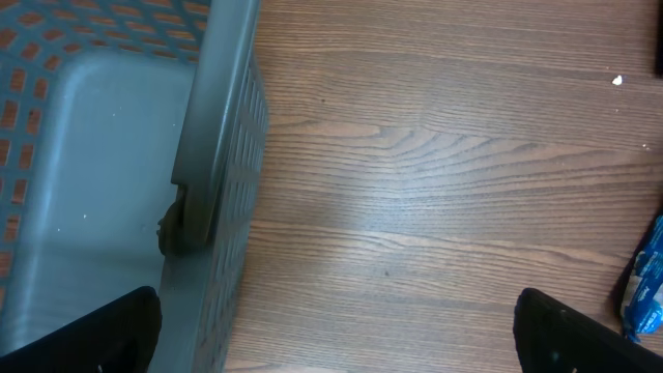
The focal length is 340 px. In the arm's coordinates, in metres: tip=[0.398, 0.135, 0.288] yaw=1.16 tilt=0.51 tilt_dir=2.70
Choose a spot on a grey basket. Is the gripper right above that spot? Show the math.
Grey basket: pixel (132, 94)
Where the gripper would land: (327, 229)
Gap right in the image: about -0.230 m
Gap up in the image: about 0.153 m
Image right, in the arm's axes = (cos(yaw), sin(yaw)) = (cos(1.16), sin(1.16)) = (0.399, 0.917)
Image up, in the arm's axes = (-sin(yaw), cos(yaw)) = (-0.917, 0.399)
Move = gap right * image right + gap up * image up = -0.230 * (0.399, 0.917) + 0.153 * (-0.917, 0.399) = (-0.232, -0.150) m
Target = tip + move = (0.398, 0.135) + (-0.232, -0.150) = (0.166, -0.015) m
Length of the move = sqrt((-0.232)^2 + (-0.150)^2) = 0.276 m
Lined up (within 0.02 m)? 0.276 >= 0.02, so no
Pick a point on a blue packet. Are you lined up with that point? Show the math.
Blue packet: pixel (643, 294)
Where the gripper would land: (327, 229)
Gap right in the image: about 0.352 m
Gap up in the image: about -0.067 m
Image right, in the arm's axes = (cos(yaw), sin(yaw)) = (cos(1.16), sin(1.16)) = (0.399, 0.917)
Image up, in the arm's axes = (-sin(yaw), cos(yaw)) = (-0.917, 0.399)
Move = gap right * image right + gap up * image up = 0.352 * (0.399, 0.917) + (-0.067) * (-0.917, 0.399) = (0.202, 0.296) m
Target = tip + move = (0.398, 0.135) + (0.202, 0.296) = (0.600, 0.431) m
Length of the move = sqrt(0.202^2 + 0.296^2) = 0.358 m
Lined up (within 0.02 m)? 0.358 >= 0.02, so no
